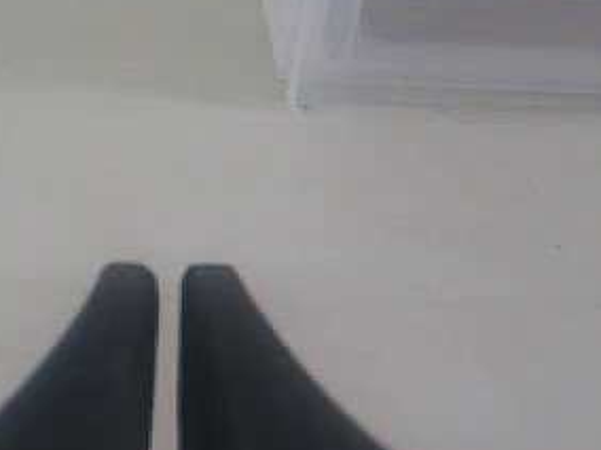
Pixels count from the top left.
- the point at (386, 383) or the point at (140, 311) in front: the point at (140, 311)
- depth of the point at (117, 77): 47.6 cm
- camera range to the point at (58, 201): 40.5 cm
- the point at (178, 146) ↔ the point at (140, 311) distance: 34.4 cm
